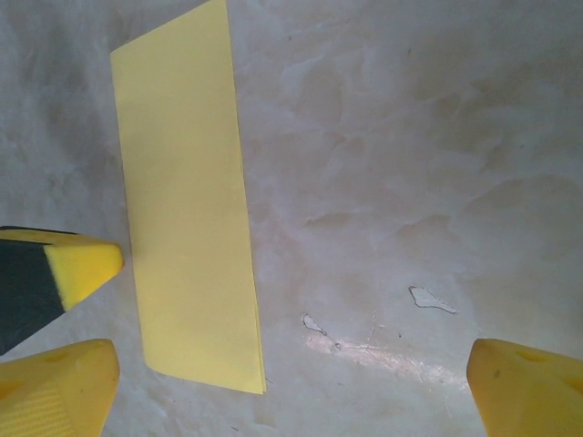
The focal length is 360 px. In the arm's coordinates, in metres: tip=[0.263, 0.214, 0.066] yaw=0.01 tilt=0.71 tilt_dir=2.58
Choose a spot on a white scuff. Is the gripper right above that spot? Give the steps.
White scuff: pixel (424, 299)
Spot straight below the gripper: (379, 302)
Gap right in the picture ≈ 0.017 m
Gap up in the picture ≈ 0.004 m
Picture right, in the arm's axes = (cos(yaw), sin(yaw)) = (cos(0.01), sin(0.01)) = (1.000, 0.010)
Picture up, in the arm's axes = (-sin(yaw), cos(yaw)) = (-0.010, 1.000)
Move = gap right · picture right + gap up · picture up = 0.017 · (1.000, 0.010) + 0.004 · (-0.010, 1.000) = (0.017, 0.004) m
Target = tip + move = (0.263, 0.214) + (0.017, 0.004) = (0.280, 0.218) m
Distance to move = √(0.017² + 0.004²) = 0.017 m
Lined up (within 0.02 m)? 0.017 < 0.02, so yes
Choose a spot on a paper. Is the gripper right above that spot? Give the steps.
Paper: pixel (173, 73)
Spot straight below the gripper: (379, 302)
Gap right in the picture ≈ -0.118 m
Gap up in the picture ≈ 0.107 m
Picture right, in the arm's axes = (cos(yaw), sin(yaw)) = (cos(0.01), sin(0.01)) = (1.000, 0.010)
Picture up, in the arm's axes = (-sin(yaw), cos(yaw)) = (-0.010, 1.000)
Move = gap right · picture right + gap up · picture up = -0.118 · (1.000, 0.010) + 0.107 · (-0.010, 1.000) = (-0.119, 0.106) m
Target = tip + move = (0.263, 0.214) + (-0.119, 0.106) = (0.144, 0.320) m
Distance to move = √((-0.119)² + 0.106²) = 0.159 m
Lined up (within 0.02 m)? 0.159 ≥ 0.02, so no
